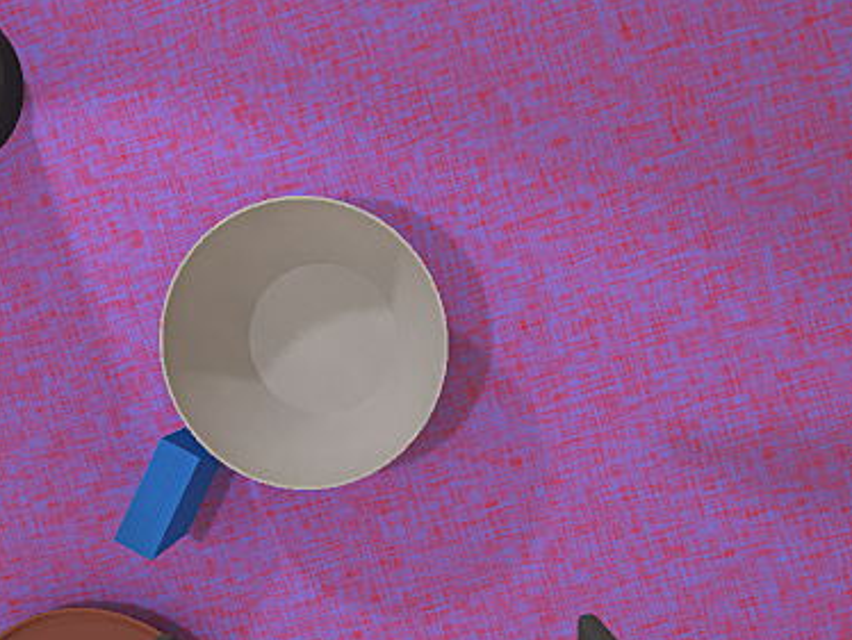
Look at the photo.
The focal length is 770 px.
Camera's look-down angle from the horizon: 83°
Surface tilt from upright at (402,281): 37°
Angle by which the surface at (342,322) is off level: 0°
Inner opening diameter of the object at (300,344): 0.139 meters
